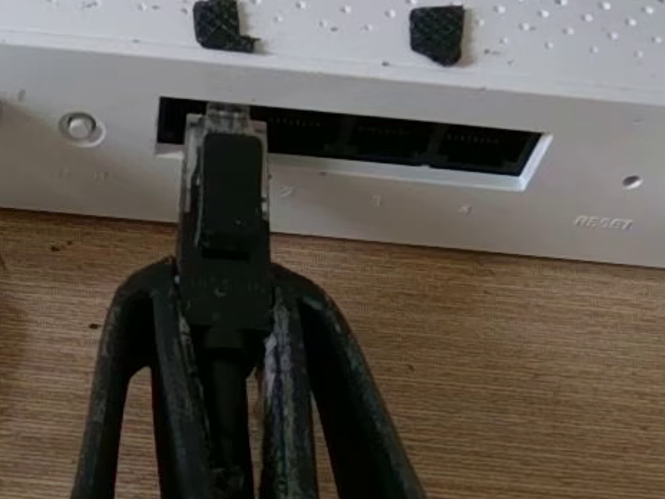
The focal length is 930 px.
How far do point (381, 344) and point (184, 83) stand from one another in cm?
4.7

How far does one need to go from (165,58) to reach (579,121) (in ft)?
0.182

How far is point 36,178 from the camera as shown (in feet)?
0.441

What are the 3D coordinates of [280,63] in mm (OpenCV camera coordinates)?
(-7, -24, 124)

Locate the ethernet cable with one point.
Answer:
(221, 221)

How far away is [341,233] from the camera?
0.148 m

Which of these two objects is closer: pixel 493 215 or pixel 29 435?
pixel 29 435

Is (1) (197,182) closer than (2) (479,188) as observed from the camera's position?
Yes

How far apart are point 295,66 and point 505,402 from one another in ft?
0.179

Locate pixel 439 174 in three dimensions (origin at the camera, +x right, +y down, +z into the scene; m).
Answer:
(0.014, -0.011, 0.142)

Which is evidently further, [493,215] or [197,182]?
[493,215]

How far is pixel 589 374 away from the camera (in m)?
0.143

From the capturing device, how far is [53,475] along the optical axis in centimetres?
11.6

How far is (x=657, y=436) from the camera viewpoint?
139mm

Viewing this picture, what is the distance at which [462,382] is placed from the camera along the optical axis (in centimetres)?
13.7

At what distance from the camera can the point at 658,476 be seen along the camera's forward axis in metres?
0.134

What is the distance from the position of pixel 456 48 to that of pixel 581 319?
46mm

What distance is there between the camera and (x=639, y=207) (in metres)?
0.148
